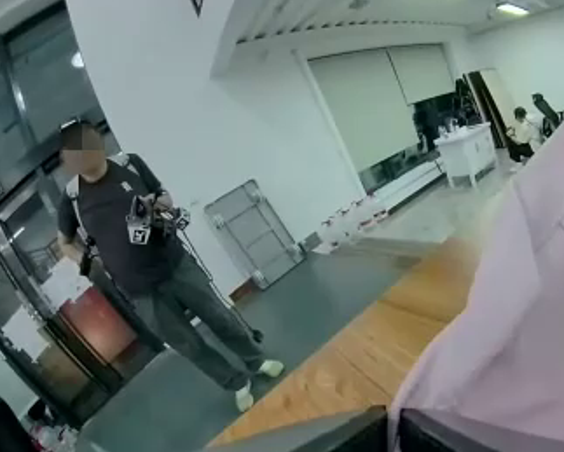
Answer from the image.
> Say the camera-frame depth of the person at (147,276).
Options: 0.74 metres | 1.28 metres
1.28 metres
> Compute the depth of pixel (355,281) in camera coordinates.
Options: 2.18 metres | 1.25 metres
2.18 metres
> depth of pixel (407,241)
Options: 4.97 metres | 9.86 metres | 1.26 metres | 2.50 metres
2.50 metres
